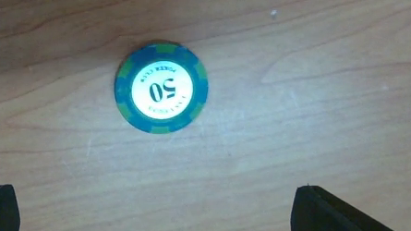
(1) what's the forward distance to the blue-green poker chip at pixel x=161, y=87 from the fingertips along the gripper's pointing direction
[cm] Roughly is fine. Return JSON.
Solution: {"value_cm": 6}
